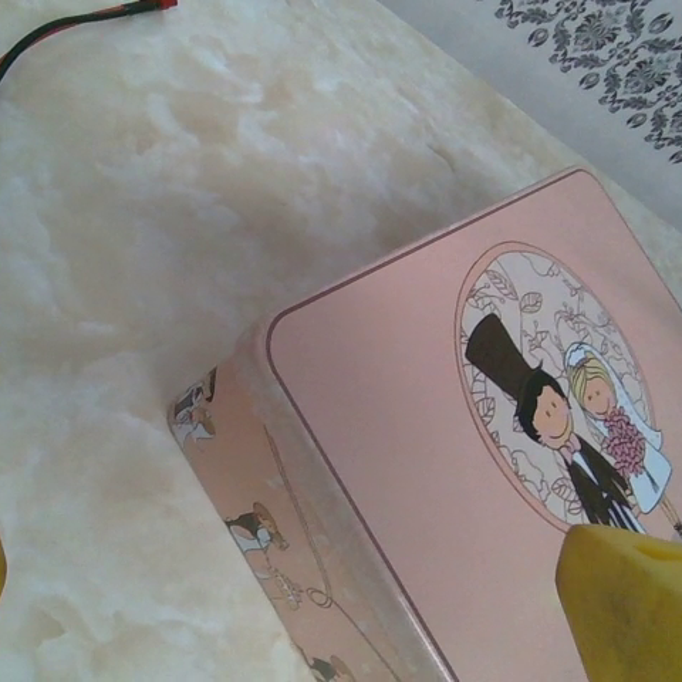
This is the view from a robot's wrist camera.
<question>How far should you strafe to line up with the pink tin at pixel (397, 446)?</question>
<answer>32 millimetres right</answer>
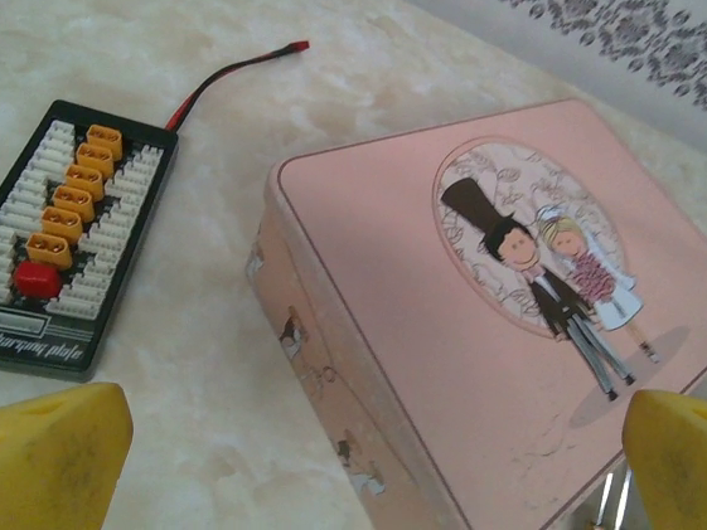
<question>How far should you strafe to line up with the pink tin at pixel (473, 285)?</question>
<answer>39 millimetres right</answer>
